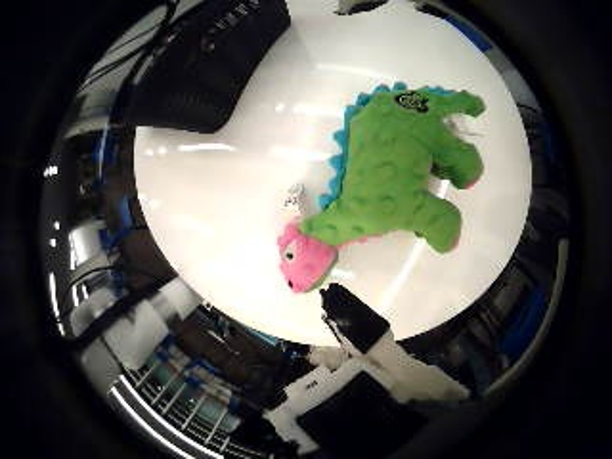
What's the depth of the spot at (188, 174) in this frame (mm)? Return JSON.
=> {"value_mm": 198}
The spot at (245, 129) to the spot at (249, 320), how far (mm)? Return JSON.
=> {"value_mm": 336}
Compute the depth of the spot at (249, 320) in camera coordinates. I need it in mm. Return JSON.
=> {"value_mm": 253}
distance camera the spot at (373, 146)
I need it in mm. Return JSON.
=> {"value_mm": 85}
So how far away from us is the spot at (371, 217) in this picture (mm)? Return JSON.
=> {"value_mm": 99}
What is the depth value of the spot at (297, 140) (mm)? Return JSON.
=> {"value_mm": 152}
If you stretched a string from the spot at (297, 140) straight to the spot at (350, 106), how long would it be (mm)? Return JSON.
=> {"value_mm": 74}
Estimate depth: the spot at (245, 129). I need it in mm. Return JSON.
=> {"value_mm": 161}
